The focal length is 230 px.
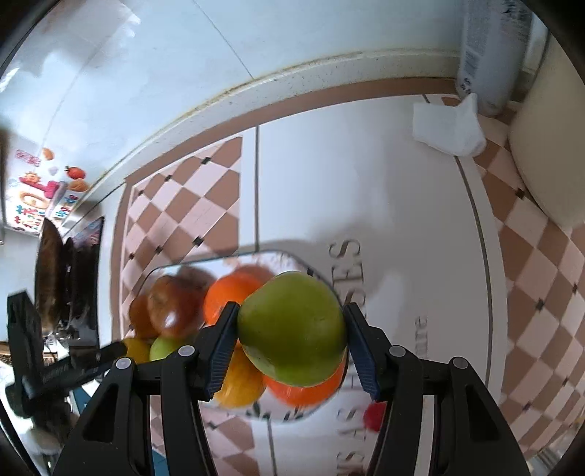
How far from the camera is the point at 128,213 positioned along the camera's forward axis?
1.138 ft

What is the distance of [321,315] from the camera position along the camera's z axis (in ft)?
0.308

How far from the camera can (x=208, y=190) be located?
10.86 inches

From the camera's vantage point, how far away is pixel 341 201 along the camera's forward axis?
0.695 ft

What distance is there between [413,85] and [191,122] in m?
0.324

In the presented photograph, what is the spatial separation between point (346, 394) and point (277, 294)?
0.148m

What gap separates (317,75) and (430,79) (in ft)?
0.526

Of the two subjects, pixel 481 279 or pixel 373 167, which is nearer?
pixel 481 279

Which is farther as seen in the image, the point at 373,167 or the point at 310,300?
the point at 373,167

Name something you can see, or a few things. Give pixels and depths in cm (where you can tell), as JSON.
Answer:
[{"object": "green apple", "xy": [293, 326], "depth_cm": 9.0}, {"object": "plate", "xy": [190, 266], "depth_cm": 22.8}, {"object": "white tissue", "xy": [448, 126], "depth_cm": 17.1}, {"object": "can", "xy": [490, 55]}]

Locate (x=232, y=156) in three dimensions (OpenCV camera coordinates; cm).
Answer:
(-7.7, -12.2, 27.4)

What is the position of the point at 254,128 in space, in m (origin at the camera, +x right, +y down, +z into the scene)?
(-0.050, -0.162, 0.272)

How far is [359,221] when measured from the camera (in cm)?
20.3

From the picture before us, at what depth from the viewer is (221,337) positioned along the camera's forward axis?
0.085m

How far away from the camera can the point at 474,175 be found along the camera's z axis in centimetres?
16.6

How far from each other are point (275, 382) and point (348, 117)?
276mm

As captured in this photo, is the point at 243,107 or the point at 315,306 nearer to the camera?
the point at 315,306

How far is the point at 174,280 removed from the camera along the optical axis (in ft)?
0.647
